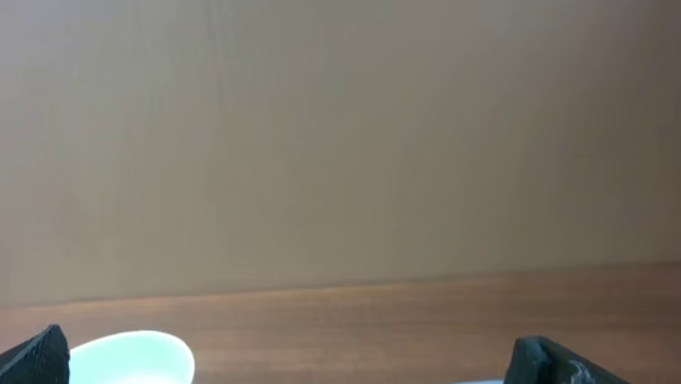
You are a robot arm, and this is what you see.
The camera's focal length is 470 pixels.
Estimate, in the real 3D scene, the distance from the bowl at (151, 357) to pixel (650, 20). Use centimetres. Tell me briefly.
Best guess: 63.7 centimeters.

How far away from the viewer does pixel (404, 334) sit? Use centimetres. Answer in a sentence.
Its depth is about 55.4 centimeters.

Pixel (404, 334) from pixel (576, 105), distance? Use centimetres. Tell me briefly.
Approximately 33.9 centimeters.

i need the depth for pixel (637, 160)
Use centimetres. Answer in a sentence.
It's roughly 59.4 centimeters from the lens.

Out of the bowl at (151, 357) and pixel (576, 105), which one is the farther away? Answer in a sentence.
Pixel (576, 105) is further.

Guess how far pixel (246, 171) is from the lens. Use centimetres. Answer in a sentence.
The camera is 64.2 centimeters from pixel (246, 171).

